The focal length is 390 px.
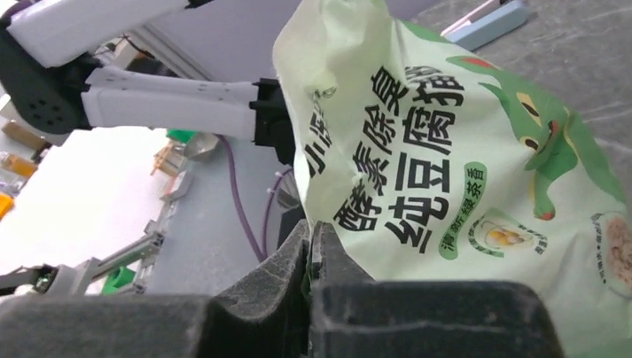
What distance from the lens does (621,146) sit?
1.012 feet

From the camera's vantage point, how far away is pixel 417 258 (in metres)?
0.178

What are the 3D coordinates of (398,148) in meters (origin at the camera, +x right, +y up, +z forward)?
(0.043, 0.016, 0.198)

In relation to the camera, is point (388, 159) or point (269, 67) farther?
point (269, 67)

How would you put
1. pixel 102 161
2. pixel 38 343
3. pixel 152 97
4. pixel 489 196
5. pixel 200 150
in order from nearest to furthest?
pixel 38 343 < pixel 489 196 < pixel 152 97 < pixel 200 150 < pixel 102 161

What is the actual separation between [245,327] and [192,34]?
0.796 metres

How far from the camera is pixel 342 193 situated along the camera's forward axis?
175 mm

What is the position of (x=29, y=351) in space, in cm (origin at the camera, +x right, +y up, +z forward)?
(-2.3, -1.4, 3.2)

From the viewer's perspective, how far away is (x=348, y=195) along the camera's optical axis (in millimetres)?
177

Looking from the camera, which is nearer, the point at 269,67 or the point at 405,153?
the point at 405,153

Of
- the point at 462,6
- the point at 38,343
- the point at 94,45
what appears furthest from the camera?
the point at 462,6

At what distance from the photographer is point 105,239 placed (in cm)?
254.8

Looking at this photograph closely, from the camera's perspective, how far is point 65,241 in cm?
238.3

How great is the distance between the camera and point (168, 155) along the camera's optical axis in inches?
125.75

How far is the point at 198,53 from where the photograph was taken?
78.1 cm

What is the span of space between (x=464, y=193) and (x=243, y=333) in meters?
0.168

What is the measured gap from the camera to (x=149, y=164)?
10.015 ft

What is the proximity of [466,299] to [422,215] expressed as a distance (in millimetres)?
156

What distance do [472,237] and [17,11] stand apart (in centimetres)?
47.0

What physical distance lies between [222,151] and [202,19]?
0.288m

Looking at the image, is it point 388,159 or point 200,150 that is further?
point 200,150

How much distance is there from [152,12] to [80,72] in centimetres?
13.4

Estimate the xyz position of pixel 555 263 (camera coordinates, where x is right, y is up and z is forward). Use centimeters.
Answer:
(12.1, -4.3, 18.8)
